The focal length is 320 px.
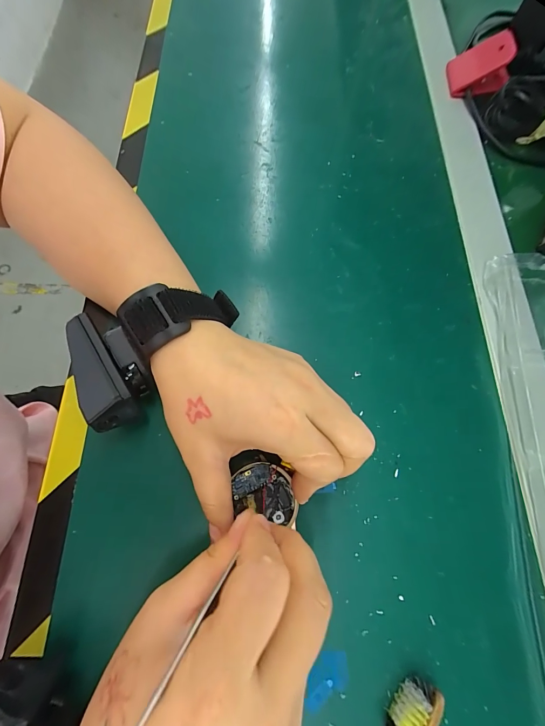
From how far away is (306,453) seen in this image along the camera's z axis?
15.3cm

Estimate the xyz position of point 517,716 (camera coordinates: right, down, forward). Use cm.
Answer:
(12.8, 18.5, 16.5)

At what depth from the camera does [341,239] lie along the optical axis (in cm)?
26.4

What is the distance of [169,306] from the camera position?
16.9 centimetres

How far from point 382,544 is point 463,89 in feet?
1.406

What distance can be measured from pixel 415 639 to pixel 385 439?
10.9 cm

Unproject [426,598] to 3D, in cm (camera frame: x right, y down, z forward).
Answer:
(8.9, 13.6, 18.3)

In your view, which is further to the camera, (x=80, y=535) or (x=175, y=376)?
(x=80, y=535)

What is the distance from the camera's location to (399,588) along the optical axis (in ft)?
0.601

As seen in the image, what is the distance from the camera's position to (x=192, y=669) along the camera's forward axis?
0.108 meters

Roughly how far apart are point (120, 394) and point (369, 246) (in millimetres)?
219

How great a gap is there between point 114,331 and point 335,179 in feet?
0.745

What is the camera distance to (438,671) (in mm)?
171

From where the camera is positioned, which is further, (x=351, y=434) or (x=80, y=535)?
(x=80, y=535)

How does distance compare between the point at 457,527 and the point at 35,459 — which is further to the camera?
the point at 35,459

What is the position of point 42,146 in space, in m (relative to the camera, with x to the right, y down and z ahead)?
(-0.148, -0.139, 0.204)

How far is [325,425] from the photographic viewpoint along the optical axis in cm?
16.0

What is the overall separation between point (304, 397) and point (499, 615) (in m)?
0.171

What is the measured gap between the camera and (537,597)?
0.184 metres

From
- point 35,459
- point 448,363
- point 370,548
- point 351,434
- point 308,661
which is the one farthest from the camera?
point 35,459

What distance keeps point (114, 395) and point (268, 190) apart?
21.5cm

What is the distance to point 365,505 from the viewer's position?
7.77 inches

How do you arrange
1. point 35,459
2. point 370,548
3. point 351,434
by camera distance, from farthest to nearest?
point 35,459
point 370,548
point 351,434
